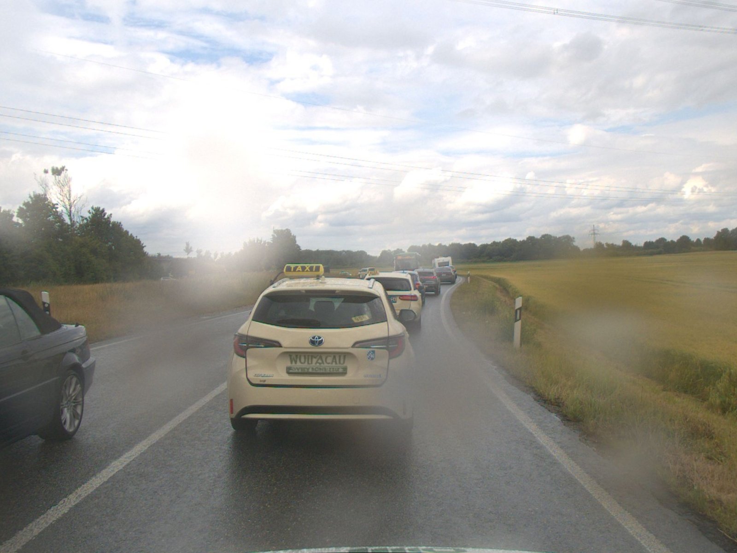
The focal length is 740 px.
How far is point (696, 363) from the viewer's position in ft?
49.0

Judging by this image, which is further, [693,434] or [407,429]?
[693,434]

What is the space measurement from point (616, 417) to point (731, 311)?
79.1 feet

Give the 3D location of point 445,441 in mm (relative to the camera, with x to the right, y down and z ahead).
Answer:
(680, 1383, 6555)

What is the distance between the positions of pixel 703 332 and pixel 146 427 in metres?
17.7

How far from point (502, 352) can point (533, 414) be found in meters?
5.38

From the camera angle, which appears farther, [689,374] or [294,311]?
[689,374]

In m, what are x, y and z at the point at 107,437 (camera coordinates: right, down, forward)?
(-2.62, 1.54, 7.46)

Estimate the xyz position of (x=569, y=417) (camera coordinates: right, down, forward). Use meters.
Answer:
(2.14, 1.44, 7.95)

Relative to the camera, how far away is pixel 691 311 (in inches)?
1165

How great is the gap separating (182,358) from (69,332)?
5923 millimetres

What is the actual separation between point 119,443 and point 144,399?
2.24m

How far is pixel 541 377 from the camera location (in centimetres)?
1004

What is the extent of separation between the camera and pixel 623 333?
19928 millimetres

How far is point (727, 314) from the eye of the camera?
27355 millimetres

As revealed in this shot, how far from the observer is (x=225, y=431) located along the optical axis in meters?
7.00

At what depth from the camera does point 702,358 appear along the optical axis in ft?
48.6

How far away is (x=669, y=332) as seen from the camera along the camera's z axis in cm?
2084

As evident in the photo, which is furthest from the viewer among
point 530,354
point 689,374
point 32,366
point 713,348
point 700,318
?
point 700,318

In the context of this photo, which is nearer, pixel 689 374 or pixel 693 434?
pixel 693 434

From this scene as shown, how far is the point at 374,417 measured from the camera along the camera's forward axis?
640 cm

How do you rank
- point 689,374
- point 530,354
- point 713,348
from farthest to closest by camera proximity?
point 713,348, point 689,374, point 530,354

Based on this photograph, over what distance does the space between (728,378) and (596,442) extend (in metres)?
7.28
